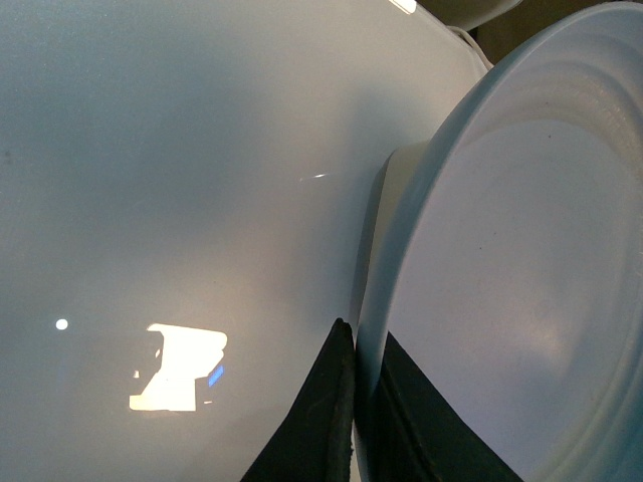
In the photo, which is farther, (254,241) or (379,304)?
(254,241)

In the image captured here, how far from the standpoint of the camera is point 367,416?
85mm

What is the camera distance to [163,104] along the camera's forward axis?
1.150 feet

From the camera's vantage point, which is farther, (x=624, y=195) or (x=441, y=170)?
(x=624, y=195)

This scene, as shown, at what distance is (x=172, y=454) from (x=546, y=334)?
325 mm

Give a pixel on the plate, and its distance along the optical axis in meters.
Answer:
[522,261], 0.142 meters

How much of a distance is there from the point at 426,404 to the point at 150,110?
351 mm

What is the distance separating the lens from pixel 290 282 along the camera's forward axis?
41.6cm

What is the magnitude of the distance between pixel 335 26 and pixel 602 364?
1.385ft

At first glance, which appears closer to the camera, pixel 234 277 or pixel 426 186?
pixel 426 186

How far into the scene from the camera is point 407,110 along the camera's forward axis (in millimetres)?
509

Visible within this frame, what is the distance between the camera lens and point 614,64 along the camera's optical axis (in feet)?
0.436

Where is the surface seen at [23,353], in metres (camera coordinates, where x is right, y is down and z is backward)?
(-0.217, 0.078, -0.290)

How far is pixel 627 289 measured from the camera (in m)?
0.183

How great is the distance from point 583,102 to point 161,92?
32.4cm

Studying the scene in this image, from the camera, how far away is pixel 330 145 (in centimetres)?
44.5

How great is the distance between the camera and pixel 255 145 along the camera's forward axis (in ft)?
1.305

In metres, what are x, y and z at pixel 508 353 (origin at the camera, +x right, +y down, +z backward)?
(0.068, 0.039, -0.144)
